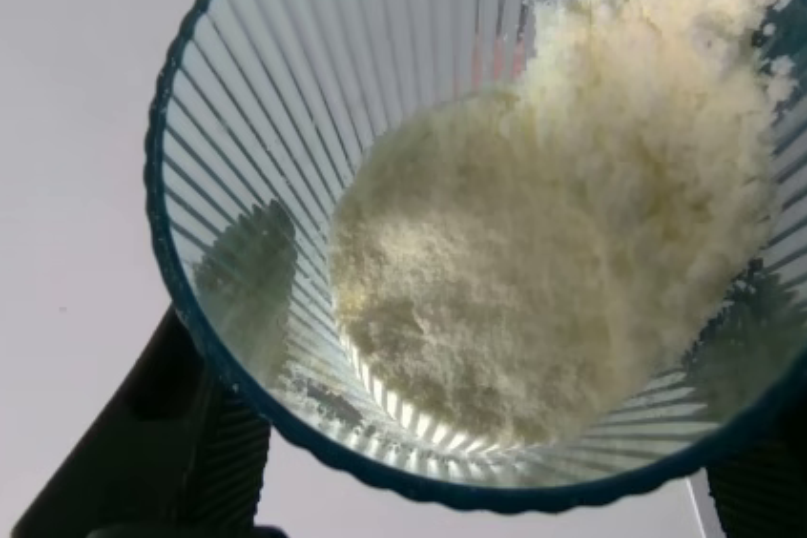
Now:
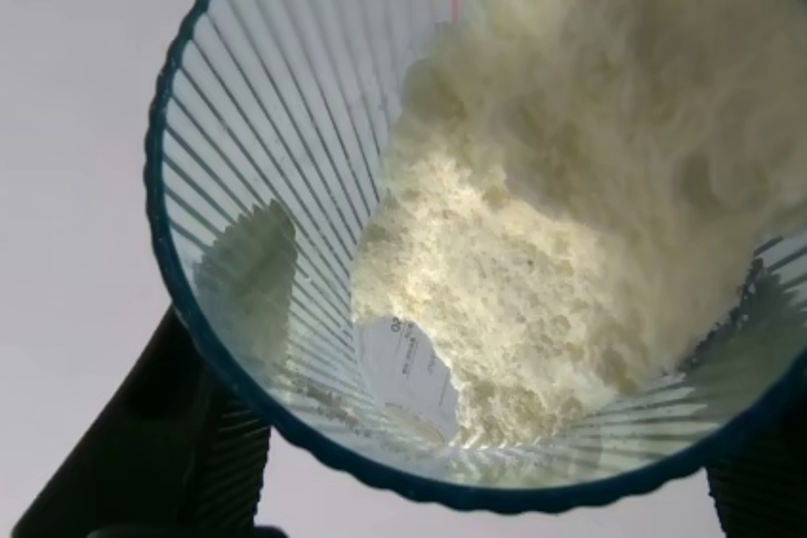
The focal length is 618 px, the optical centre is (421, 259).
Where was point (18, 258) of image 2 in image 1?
out of view
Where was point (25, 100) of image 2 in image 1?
out of view
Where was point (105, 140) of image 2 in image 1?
[60, 131]
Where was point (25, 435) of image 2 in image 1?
out of view
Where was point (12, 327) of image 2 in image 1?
out of view
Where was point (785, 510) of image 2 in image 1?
on the gripper
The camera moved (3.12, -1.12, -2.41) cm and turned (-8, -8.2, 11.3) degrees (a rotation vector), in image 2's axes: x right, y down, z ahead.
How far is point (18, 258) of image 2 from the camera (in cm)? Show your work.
In image 1: out of view, so can't triangulate
Estimated depth ~ 43.6 cm
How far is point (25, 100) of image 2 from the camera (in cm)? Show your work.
In image 1: out of view, so can't triangulate
Estimated depth ~ 40.4 cm
